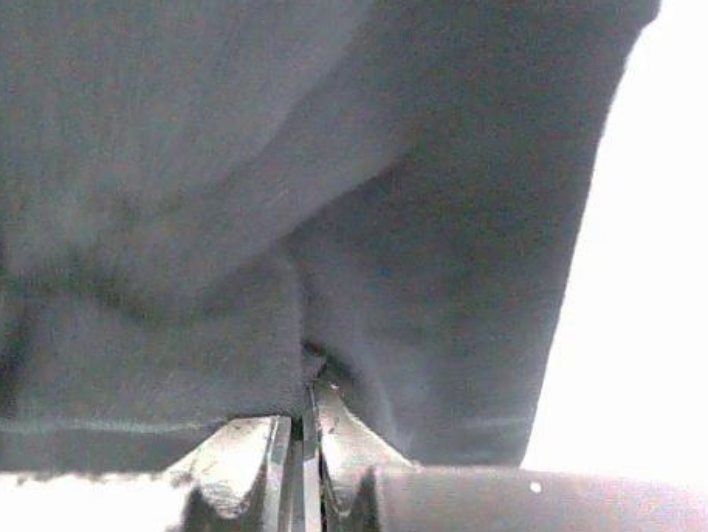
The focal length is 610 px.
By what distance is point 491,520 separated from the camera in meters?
0.03

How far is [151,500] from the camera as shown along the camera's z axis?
0.04 meters

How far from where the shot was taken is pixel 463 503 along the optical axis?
33 millimetres

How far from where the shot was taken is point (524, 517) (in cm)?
3.3

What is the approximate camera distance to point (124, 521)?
3.7 cm

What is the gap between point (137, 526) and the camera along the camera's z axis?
3.7cm

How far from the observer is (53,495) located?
32 mm

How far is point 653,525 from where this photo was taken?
0.03 m

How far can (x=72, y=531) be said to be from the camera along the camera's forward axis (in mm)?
32
